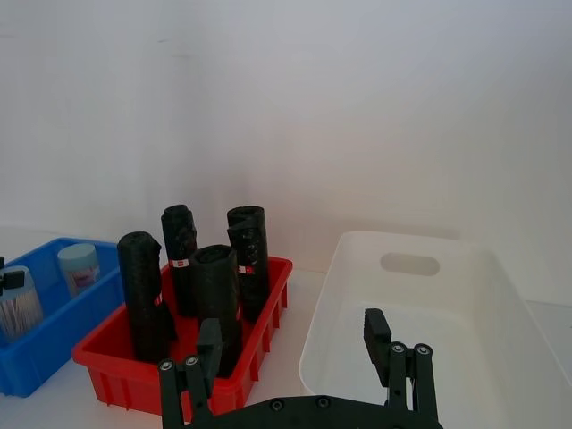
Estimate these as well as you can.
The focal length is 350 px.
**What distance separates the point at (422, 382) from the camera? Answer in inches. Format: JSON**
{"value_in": 4.9}

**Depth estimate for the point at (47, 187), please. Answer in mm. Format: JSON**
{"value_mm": 718}

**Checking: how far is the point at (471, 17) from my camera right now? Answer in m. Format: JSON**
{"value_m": 0.420}

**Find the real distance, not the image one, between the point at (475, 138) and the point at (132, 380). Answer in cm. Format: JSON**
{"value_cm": 49.4}

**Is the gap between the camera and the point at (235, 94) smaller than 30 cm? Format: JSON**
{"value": false}

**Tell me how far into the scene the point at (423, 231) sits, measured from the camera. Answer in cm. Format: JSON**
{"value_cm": 53.7}

